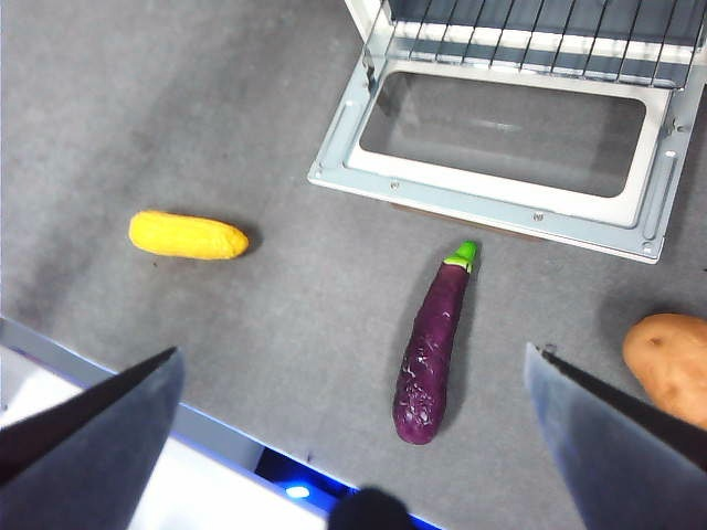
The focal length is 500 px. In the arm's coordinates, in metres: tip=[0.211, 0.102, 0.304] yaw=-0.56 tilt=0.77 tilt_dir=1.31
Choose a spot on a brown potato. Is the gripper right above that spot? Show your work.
Brown potato: pixel (666, 364)
Spot straight below the gripper: (459, 421)
Gap right in the picture: about 0.139 m
Gap up in the picture: about 0.033 m
Picture right, in the arm's axes = (cos(yaw), sin(yaw)) = (cos(-0.56), sin(-0.56)) = (0.847, -0.531)
Picture up, in the arm's axes = (-sin(yaw), cos(yaw)) = (0.531, 0.847)
Move = gap right * picture right + gap up * picture up = 0.139 * (0.847, -0.531) + 0.033 * (0.531, 0.847) = (0.135, -0.046) m
Target = tip + move = (0.211, 0.102) + (0.135, -0.046) = (0.346, 0.056) m
Distance to move = sqrt(0.135^2 + (-0.046)^2) = 0.143 m
Lined up (within 0.02 m)? 0.143 >= 0.02, so no
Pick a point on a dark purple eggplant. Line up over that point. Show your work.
Dark purple eggplant: pixel (428, 348)
Spot straight below the gripper: (459, 421)
Gap right in the picture: about -0.018 m
Gap up in the picture: about 0.053 m
Picture right, in the arm's axes = (cos(yaw), sin(yaw)) = (cos(-0.56), sin(-0.56)) = (0.847, -0.531)
Picture up, in the arm's axes = (-sin(yaw), cos(yaw)) = (0.531, 0.847)
Move = gap right * picture right + gap up * picture up = -0.018 * (0.847, -0.531) + 0.053 * (0.531, 0.847) = (0.013, 0.054) m
Target = tip + move = (0.211, 0.102) + (0.013, 0.054) = (0.224, 0.156) m
Distance to move = sqrt(0.013^2 + 0.054^2) = 0.056 m
Lined up before moving (within 0.02 m)? 0.056 >= 0.02, so no
